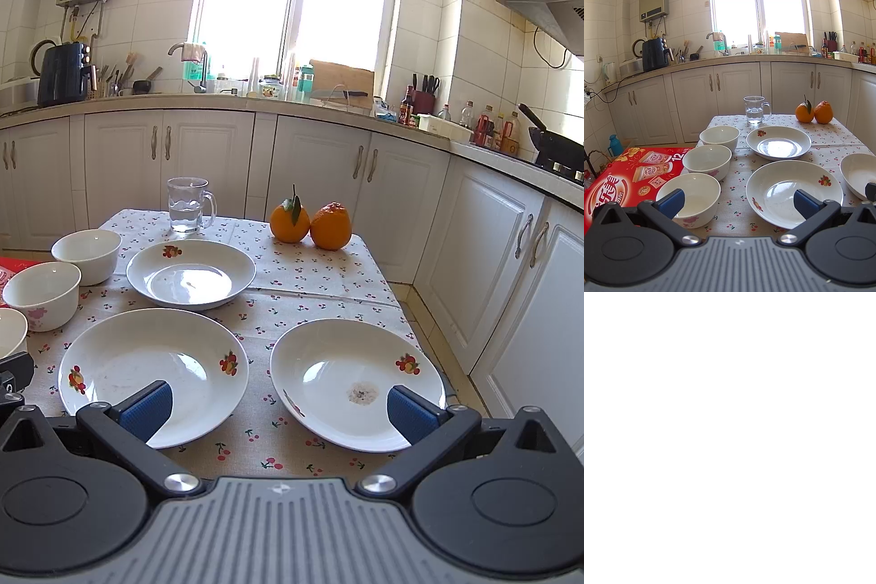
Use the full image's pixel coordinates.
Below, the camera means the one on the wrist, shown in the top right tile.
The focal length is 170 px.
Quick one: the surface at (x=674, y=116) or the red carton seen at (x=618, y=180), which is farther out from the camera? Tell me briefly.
Probably the surface at (x=674, y=116).
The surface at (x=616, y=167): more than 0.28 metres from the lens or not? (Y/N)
Y
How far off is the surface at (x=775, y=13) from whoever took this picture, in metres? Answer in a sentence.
I'd say 1.39 metres.
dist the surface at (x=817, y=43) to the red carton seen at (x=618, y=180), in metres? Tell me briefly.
About 2.04 metres.
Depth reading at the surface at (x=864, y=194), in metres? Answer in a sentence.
Its depth is about 0.26 metres.
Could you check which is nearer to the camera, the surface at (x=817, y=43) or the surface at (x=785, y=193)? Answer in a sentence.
The closer one is the surface at (x=785, y=193).
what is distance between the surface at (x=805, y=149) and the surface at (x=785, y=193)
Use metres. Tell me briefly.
~0.16 metres
